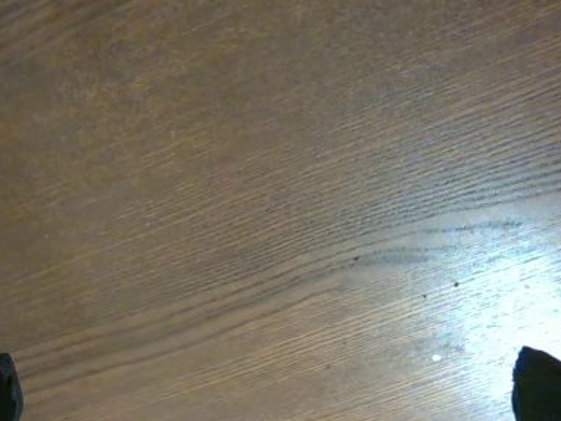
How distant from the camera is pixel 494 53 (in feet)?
0.745

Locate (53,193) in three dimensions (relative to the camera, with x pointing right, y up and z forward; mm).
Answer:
(-113, 8, 231)

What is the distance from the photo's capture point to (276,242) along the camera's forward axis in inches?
9.70

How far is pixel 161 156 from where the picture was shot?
0.230m

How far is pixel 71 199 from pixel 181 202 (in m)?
0.055

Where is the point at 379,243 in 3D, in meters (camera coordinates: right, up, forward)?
(0.050, -0.017, 0.250)

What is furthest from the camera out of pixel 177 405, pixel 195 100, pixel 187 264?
pixel 177 405

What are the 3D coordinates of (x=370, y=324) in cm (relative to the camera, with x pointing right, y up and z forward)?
(4.8, -6.2, 26.3)

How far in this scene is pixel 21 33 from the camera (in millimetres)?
209

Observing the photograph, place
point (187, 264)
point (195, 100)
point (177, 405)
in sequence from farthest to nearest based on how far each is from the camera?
1. point (177, 405)
2. point (187, 264)
3. point (195, 100)

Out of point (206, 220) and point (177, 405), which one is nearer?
point (206, 220)

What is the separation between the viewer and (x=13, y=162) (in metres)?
0.225

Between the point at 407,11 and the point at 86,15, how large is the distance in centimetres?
14.6

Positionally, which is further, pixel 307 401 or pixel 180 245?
pixel 307 401

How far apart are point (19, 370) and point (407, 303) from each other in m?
0.217

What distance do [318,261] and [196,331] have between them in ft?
0.252

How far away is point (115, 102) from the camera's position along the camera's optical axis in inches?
8.70

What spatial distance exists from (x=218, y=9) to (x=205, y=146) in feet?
0.206

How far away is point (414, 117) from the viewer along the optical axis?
23.3 centimetres

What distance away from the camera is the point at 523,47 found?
8.95 inches

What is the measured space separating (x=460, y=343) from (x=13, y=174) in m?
0.252

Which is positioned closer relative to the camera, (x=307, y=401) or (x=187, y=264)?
(x=187, y=264)

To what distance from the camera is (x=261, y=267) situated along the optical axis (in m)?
0.250
